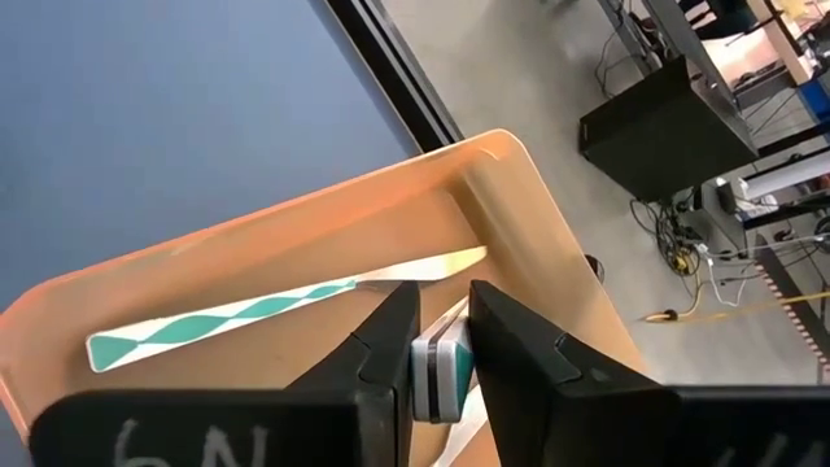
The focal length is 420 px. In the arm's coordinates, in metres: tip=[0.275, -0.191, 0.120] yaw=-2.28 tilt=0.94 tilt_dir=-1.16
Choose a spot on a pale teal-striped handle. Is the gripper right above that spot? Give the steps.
Pale teal-striped handle: at (435, 376)
Where the gripper would land: (298, 366)
Gap right in the image ≈ -0.017 m (measured in the arm's xy plane; from this camera angle, the point appears right of the landing spot)
Gap up in the image ≈ -0.021 m
Image right, in the arm's axes = (cos(yaw), sin(yaw)) = (cos(-2.28), sin(-2.28)) = (-0.651, -0.759)
Image up, in the arm's axes = (-sin(yaw), cos(yaw)) = (0.759, -0.651)
Move = gap right × image right + gap up × image up = -0.017 × (-0.651, -0.759) + (-0.021) × (0.759, -0.651) = (-0.005, 0.027) m
Goal = tip + move = (0.275, -0.191) + (-0.005, 0.027) = (0.270, -0.164) m
Length of the move = √((-0.005)² + 0.027²) = 0.027 m
Lined up (within 0.02 m)? 0.027 ≥ 0.02, so no
